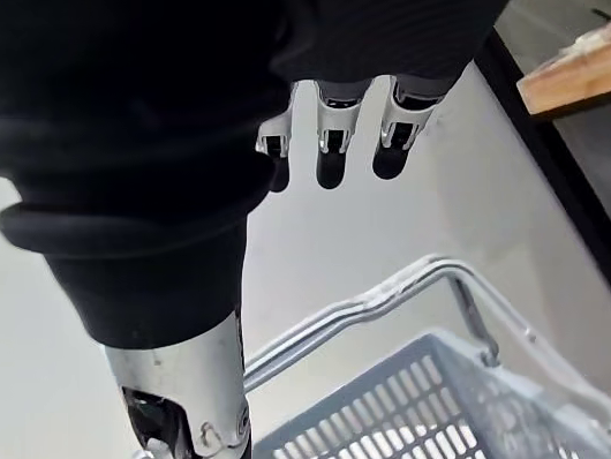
Operator: Point [178, 426]: more than 0.1 metres from the lens or not? (yes/no)
Robot: no
Operator: Point [40, 351]: more than 0.2 metres from the lens or not? (yes/no)
Robot: yes
Operator: Point [329, 115]: more than 0.2 metres from the lens or not? (yes/no)
Robot: no
Operator: Point [235, 271]: more than 0.05 metres from the lens or not? (yes/no)
Robot: yes
Operator: Point [579, 270]: more than 1 metre from the lens or not? (yes/no)
Robot: no
Operator: Point [181, 303]: more than 0.2 metres from the lens or not? (yes/no)
Robot: no
